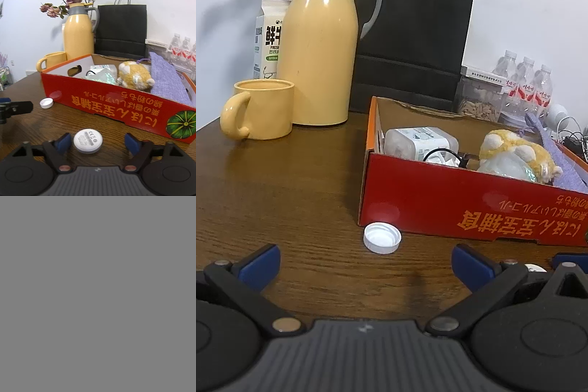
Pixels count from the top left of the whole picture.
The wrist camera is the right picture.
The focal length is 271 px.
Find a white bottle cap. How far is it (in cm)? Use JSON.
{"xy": [382, 239], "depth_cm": 20.8}
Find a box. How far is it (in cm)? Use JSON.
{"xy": [476, 217], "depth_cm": 21.9}
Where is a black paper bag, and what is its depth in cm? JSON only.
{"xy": [412, 43], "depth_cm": 51.8}
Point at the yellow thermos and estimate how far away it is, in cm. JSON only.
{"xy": [319, 47], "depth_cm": 39.0}
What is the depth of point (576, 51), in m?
0.57
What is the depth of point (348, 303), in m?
0.16
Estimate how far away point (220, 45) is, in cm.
61.0
